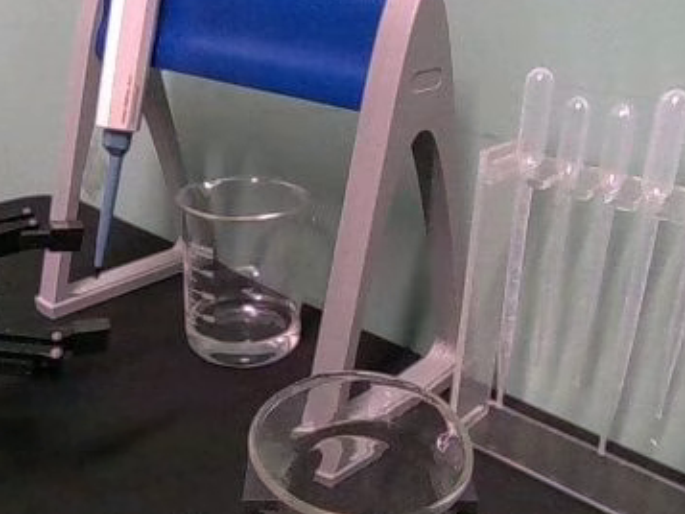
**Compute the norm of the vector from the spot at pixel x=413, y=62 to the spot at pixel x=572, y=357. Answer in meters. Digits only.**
0.218

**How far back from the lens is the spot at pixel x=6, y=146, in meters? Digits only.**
0.928

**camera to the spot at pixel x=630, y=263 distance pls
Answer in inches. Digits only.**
17.2

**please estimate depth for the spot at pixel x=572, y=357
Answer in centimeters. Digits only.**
48.3

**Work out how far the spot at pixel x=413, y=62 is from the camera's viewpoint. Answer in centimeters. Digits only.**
39.0

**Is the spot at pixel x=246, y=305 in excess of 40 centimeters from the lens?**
Yes.

